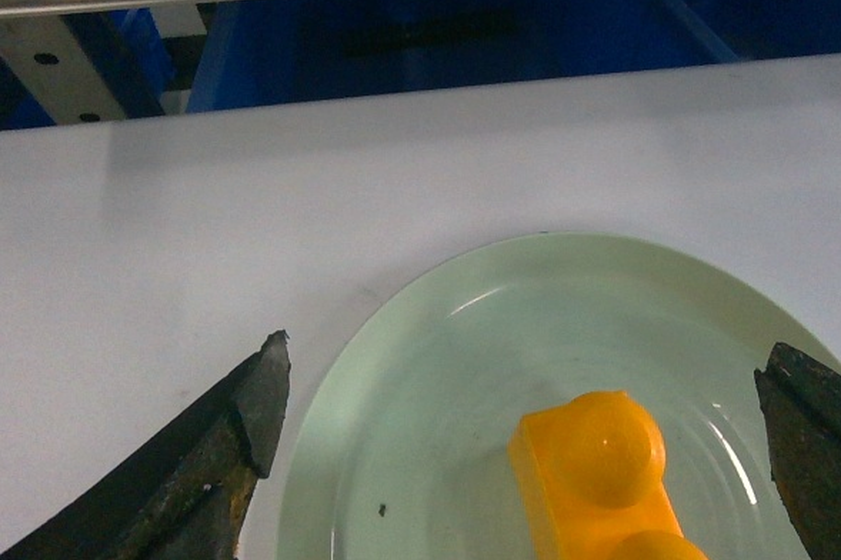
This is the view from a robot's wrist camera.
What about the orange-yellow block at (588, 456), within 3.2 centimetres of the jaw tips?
Nope
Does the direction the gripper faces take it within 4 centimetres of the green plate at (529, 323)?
Nope
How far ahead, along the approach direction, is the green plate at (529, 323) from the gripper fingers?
0.089 metres
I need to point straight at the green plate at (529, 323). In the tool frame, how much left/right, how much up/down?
Right 0.013 metres, down 0.061 metres
